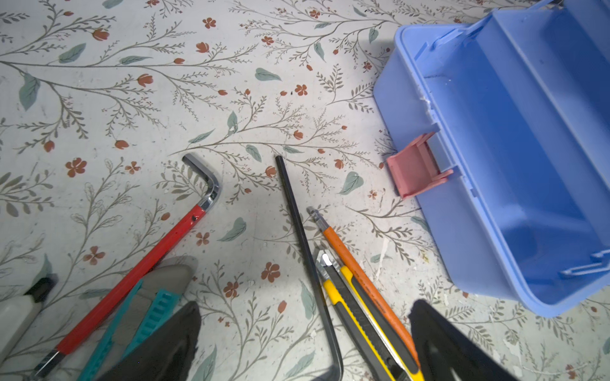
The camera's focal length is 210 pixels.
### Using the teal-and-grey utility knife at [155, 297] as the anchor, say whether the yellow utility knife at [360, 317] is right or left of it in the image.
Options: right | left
right

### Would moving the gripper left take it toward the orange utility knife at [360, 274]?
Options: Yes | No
No

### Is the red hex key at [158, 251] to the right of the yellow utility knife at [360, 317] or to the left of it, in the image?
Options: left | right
left

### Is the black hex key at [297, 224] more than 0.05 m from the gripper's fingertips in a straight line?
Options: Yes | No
Yes

